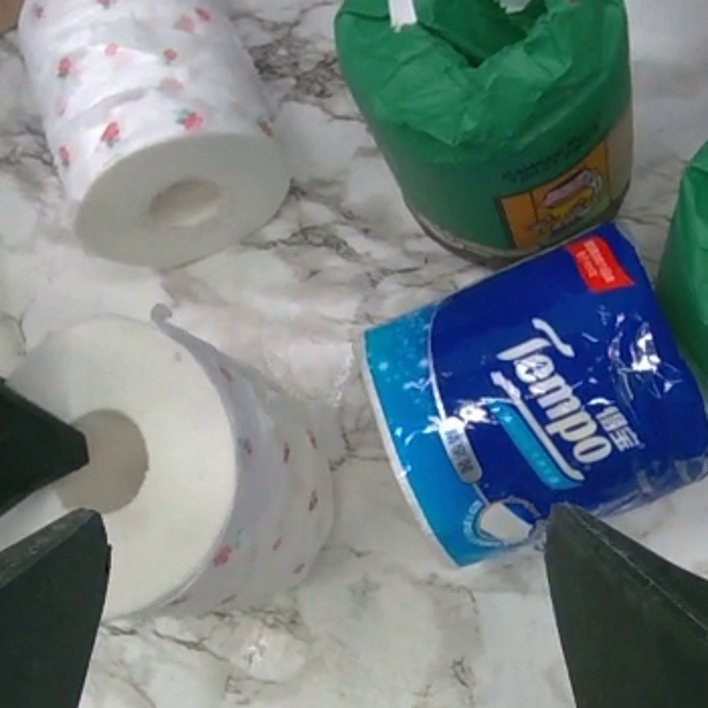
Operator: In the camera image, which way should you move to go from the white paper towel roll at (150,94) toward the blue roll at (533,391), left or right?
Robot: right
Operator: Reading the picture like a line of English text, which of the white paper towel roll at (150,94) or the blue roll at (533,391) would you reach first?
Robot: the white paper towel roll
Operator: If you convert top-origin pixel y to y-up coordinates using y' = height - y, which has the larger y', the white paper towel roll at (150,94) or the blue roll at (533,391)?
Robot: the white paper towel roll
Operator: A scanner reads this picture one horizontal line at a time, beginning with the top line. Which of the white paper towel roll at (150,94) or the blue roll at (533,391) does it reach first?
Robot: the white paper towel roll
